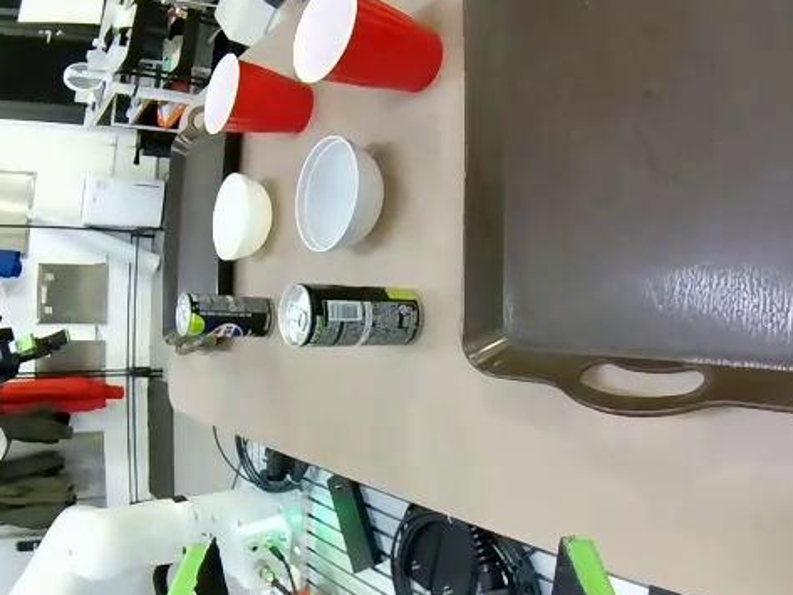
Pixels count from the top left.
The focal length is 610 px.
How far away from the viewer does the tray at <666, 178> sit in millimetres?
332 mm
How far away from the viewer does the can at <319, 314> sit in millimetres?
463 mm
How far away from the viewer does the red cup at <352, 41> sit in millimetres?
425 mm
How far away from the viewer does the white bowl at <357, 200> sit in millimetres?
523 mm
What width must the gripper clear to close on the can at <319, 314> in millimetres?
47 mm
